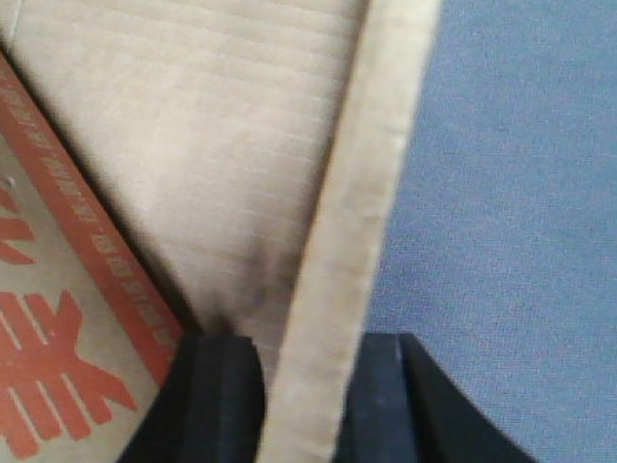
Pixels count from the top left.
Q1. So how far away from us is point (x=14, y=288) in this picture?
A: 1 in B: 6 in C: 3 in
A1. B

Q2. So how far away from us is point (x=57, y=226) in this picture?
A: 4 in B: 7 in
A2. B

Q3. So how far away from us is point (x=342, y=81) in this picture?
A: 86 in B: 43 in C: 22 in D: 11 in
A3. D

Q4. So how far away from us is point (x=77, y=22) in this picture?
A: 10 in B: 16 in
A4. A

Q5. So how far away from us is point (x=568, y=163) in this picture?
A: 34 in B: 67 in C: 132 in D: 17 in
A5. D

Q6. So how far away from us is point (x=179, y=412) in this picture?
A: 14 in B: 4 in C: 7 in
A6. B

Q7. How far away from the viewer does point (x=378, y=197) sit?
A: 1 in B: 3 in C: 7 in D: 15 in
A7. B

